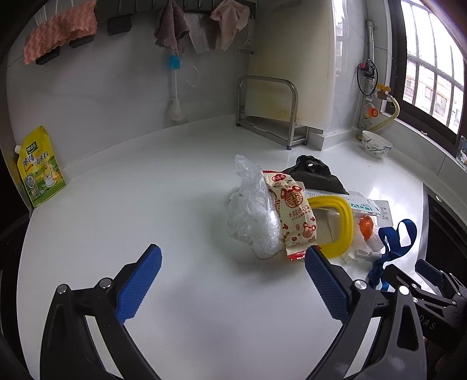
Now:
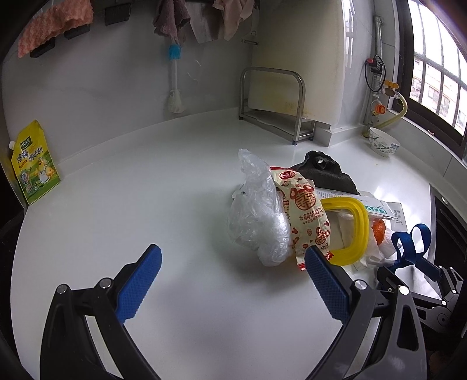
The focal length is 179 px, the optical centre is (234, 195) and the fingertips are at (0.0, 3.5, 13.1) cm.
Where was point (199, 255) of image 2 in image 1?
[199, 252]
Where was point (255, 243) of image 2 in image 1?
[250, 238]
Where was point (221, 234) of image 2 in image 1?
[220, 230]
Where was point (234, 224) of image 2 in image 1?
[231, 221]
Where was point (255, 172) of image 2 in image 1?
[250, 175]
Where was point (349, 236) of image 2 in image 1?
[337, 231]
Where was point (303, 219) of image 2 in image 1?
[292, 216]
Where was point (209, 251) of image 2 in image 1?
[208, 247]
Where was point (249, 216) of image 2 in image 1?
[245, 214]
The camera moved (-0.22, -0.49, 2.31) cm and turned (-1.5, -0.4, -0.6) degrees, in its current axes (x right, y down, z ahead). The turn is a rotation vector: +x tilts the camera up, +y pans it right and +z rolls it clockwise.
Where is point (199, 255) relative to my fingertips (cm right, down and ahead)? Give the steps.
Match in image 1: (199, 252)
Lens distortion: small
With the camera's turn undone = (199, 252) rotated by (1.5, 0.4, 0.6) degrees = (200, 246)
Disparity in y = 246 - 255 = -9 px, too small to triangulate
Depth: about 17.7 cm
Right of the camera: about -3.6 cm
Down from the camera: about 6.2 cm
Offset = (right, down, depth) - fingertips = (-3.6, 6.2, 17.7) - (0.0, 3.5, 13.1) = (-3.6, 2.7, 4.6) cm
Is that point where the fingertips would close? no
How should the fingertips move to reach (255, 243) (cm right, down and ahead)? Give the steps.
Match in image 1: (250, 238)
Lens distortion: too large to triangulate
Depth: about 16.0 cm
Right of the camera: about 2.0 cm
Down from the camera: about 4.4 cm
Offset = (right, down, depth) - fingertips = (2.0, 4.4, 16.0) - (0.0, 3.5, 13.1) = (2.0, 0.9, 2.9) cm
Is that point where the fingertips would close? no
